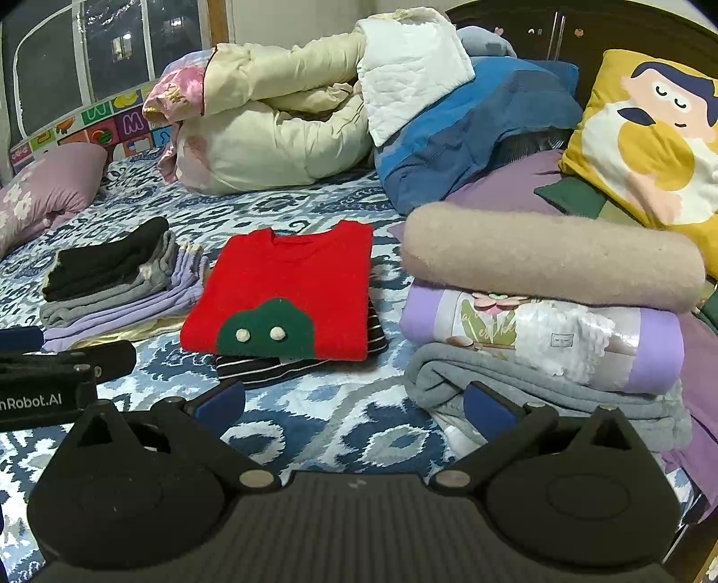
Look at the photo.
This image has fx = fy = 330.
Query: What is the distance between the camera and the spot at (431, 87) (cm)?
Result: About 57.6 cm from the camera.
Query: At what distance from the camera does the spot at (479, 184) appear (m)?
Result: Roughly 0.500 m.
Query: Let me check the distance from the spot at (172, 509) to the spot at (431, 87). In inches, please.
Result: 29.3 in
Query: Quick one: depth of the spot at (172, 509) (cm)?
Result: About 4.2 cm.
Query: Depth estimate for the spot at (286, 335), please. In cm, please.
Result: Depth: 29.7 cm.
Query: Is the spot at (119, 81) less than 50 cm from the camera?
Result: no
